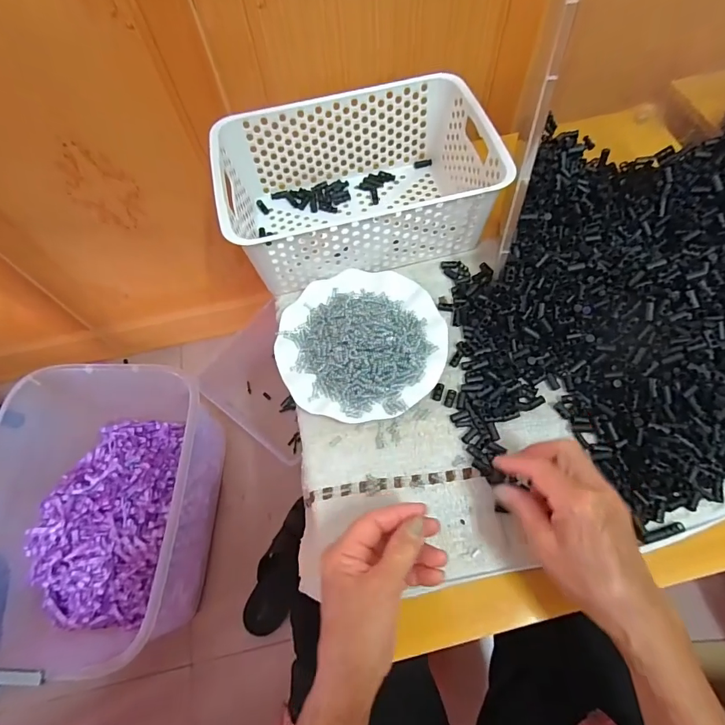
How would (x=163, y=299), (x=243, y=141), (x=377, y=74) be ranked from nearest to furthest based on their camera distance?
(x=243, y=141)
(x=377, y=74)
(x=163, y=299)

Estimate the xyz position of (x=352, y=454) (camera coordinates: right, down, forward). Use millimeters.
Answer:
(-10, 94, 426)

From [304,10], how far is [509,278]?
40.3 cm

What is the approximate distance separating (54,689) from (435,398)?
96.8 cm

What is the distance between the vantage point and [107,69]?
0.521 metres

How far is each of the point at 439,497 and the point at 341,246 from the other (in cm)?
27.9

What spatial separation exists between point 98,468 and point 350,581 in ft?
2.515

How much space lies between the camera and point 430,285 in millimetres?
508

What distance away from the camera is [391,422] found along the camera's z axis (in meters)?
0.437

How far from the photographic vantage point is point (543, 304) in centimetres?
44.9

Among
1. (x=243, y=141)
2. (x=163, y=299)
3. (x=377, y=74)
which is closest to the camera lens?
(x=243, y=141)

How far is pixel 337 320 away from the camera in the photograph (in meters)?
0.450

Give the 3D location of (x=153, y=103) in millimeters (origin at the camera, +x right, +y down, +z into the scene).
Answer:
(-283, -351, 567)

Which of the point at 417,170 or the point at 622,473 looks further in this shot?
the point at 417,170

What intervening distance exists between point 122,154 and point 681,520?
81.6cm

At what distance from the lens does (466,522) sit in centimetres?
39.3

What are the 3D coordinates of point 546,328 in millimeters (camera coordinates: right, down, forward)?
(198, -36, 451)

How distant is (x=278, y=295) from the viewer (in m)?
0.518

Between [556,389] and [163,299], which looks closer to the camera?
[556,389]

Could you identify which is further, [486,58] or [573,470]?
[486,58]

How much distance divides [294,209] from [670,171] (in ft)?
1.487

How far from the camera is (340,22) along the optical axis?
0.520 m

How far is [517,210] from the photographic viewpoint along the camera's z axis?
0.395 m
